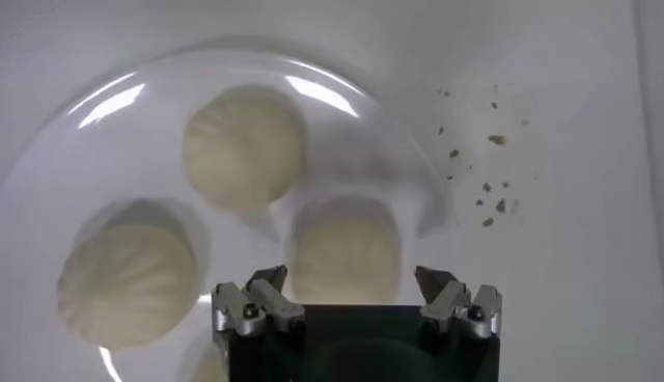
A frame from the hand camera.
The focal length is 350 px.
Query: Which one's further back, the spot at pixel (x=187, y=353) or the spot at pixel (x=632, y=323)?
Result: spot at pixel (x=632, y=323)
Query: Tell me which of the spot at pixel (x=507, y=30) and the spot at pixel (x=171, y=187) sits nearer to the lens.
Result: spot at pixel (x=171, y=187)
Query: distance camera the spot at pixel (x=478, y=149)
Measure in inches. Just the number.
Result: 11.5
